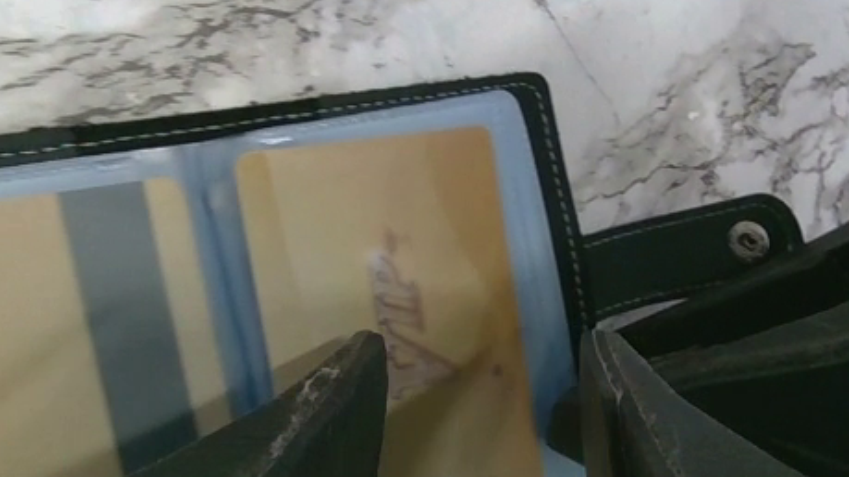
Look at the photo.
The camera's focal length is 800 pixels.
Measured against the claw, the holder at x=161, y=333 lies left.
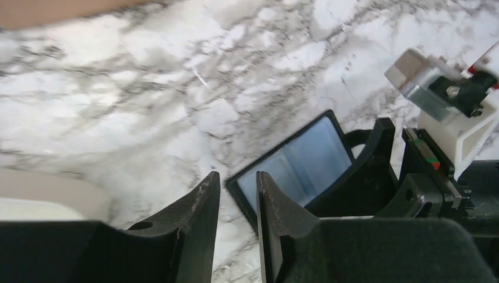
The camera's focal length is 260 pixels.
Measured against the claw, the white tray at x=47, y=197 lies left.
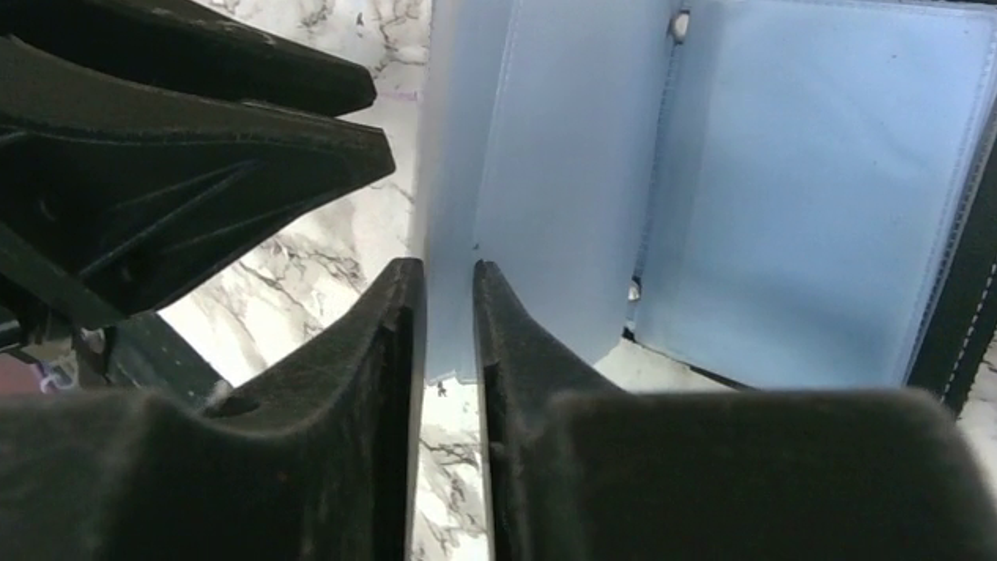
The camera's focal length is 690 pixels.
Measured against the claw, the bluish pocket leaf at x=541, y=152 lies right.
